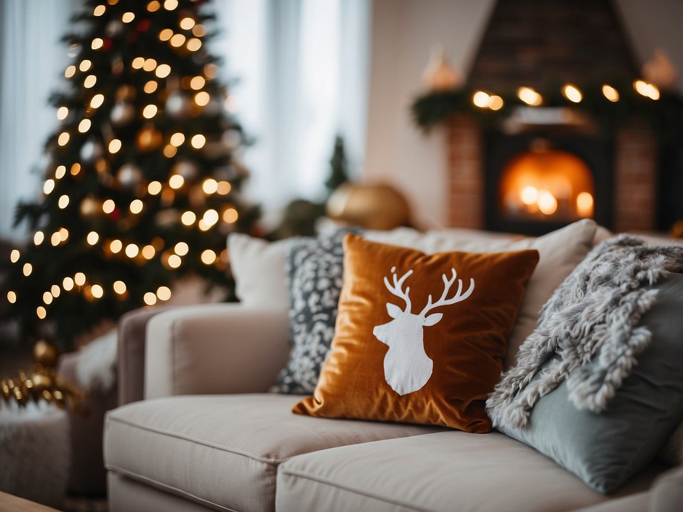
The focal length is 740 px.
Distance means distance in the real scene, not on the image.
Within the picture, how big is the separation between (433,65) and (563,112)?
0.93 metres

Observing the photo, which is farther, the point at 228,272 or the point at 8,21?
the point at 8,21

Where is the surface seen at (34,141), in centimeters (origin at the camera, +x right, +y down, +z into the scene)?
(-198, -74, 480)

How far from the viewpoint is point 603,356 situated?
4.19 feet

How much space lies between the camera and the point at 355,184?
15.9 feet

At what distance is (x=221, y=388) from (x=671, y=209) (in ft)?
12.2

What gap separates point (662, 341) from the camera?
1.27 metres

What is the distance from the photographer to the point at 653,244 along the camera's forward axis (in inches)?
63.0

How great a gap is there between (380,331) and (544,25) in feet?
13.1

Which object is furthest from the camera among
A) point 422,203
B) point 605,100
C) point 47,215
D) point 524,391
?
point 422,203

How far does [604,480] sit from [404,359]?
50cm

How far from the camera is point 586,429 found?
4.05 ft

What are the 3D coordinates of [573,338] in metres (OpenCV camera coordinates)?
(0.43, 0.15, 1.37)

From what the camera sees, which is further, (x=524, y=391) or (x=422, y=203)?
(x=422, y=203)

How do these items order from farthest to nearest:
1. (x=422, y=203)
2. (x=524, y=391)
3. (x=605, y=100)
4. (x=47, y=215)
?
(x=422, y=203), (x=605, y=100), (x=47, y=215), (x=524, y=391)

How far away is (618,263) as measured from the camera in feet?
4.79

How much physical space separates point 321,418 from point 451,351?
336 millimetres

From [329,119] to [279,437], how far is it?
4.28 meters

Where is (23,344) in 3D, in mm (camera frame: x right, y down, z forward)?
(-1312, 364, 3060)

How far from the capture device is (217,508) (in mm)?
1564

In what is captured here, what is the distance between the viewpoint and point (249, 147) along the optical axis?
10.8 feet

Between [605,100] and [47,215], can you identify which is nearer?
[47,215]

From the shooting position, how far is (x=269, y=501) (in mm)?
1461
